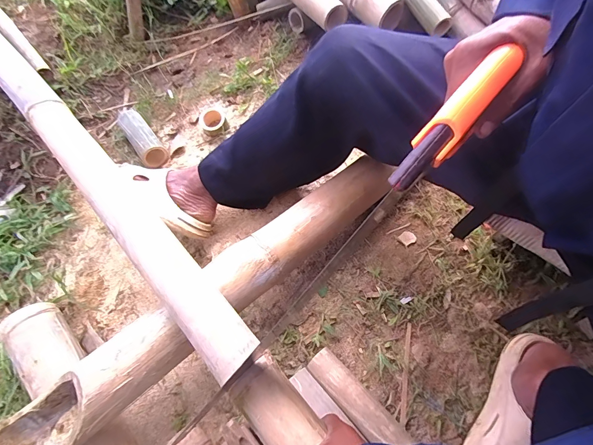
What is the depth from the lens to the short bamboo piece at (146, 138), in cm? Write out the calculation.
Edge pixels: (120, 111), (162, 166)
Physical span across the line of sight ≈ 17.1 cm
Apparent span = √((162 - 120)² + (166 - 111)²) = 69 px
Focal length ≈ 330 px
Depth = focal length · physical span / apparent span = 330 · 17.1 / 69 = 81.8 cm
